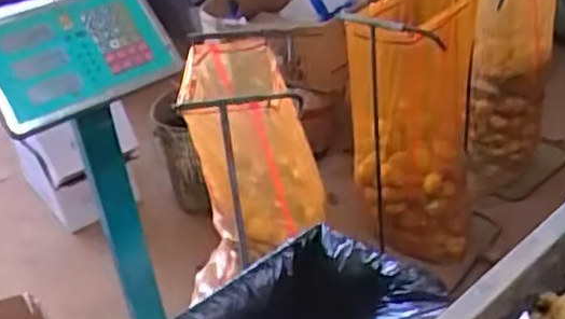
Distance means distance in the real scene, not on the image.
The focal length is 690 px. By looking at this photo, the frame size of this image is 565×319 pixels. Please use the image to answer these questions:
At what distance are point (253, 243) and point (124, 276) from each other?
412 millimetres

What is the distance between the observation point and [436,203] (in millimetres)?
1696

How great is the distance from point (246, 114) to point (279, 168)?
13.9 centimetres

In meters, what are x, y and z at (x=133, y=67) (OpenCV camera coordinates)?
(-0.194, -0.120, 0.893)

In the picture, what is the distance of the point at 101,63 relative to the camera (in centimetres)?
85.8

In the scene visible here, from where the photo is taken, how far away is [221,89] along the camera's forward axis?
5.157 feet

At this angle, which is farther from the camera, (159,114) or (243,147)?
(159,114)

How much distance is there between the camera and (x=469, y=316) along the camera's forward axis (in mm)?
596

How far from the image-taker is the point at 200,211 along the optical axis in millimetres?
2131

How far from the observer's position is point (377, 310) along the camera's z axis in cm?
88.4

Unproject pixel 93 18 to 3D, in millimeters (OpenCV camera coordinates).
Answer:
(-240, -179, 873)

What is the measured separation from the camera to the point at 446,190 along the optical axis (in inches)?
69.12

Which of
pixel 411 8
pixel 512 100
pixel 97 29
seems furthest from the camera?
pixel 512 100

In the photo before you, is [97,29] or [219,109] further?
[219,109]

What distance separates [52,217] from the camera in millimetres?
2181

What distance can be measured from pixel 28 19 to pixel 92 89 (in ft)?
0.455

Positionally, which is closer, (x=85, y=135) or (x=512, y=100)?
(x=85, y=135)

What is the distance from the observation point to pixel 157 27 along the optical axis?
0.947 metres

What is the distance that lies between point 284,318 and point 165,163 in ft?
3.863

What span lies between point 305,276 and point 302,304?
38 millimetres

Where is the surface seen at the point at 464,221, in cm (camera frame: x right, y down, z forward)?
(47.7, 16.3, 180.9)

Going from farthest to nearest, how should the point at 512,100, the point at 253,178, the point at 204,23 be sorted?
the point at 204,23
the point at 512,100
the point at 253,178

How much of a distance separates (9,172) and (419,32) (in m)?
1.682
